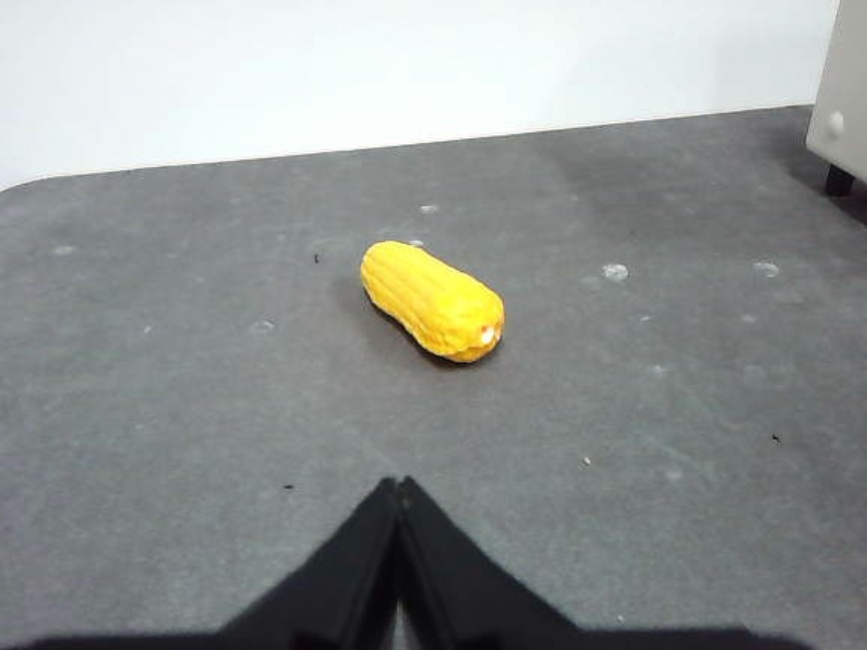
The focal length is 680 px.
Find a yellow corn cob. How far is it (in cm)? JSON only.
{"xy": [431, 298], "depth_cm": 36.4}
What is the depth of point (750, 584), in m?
0.243
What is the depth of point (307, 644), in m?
0.062
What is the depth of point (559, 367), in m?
0.362
